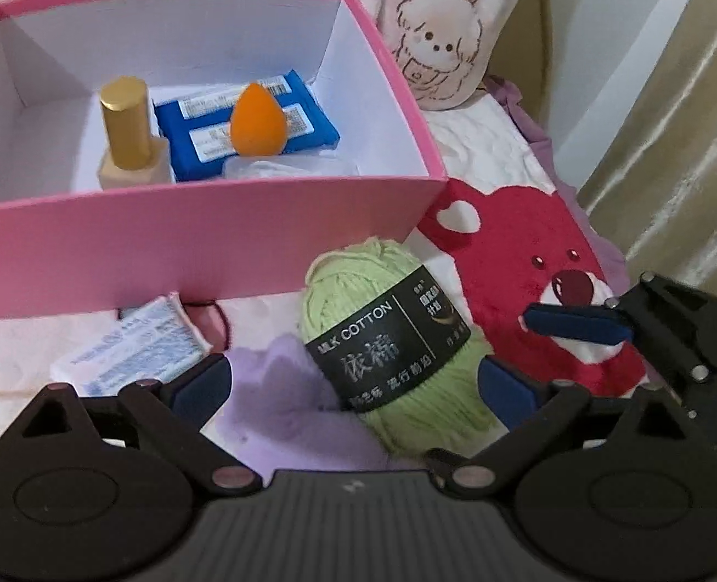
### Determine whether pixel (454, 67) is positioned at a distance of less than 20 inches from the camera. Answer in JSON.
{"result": true}

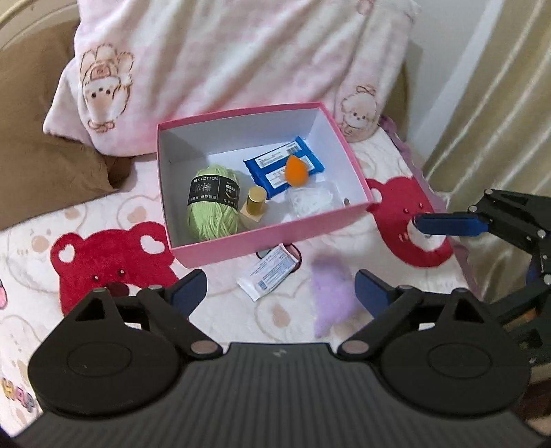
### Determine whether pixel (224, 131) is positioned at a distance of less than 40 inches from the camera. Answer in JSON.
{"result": true}

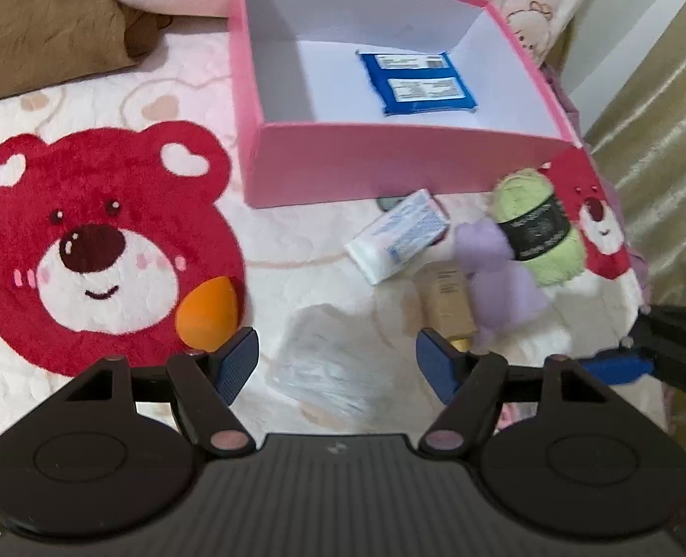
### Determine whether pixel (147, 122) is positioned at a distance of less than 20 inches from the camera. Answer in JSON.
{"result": true}

